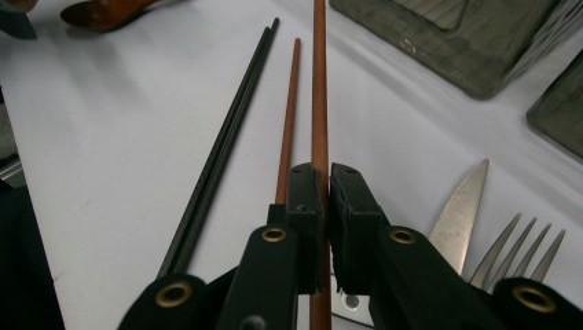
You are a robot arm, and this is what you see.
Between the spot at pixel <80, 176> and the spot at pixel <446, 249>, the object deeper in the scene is the spot at pixel <80, 176>.
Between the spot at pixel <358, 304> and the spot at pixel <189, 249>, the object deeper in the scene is the spot at pixel <189, 249>.
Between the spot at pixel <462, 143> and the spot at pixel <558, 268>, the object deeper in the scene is the spot at pixel <462, 143>.
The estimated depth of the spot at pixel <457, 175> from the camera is 6 inches.
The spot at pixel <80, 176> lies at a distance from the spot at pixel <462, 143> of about 10 inches.
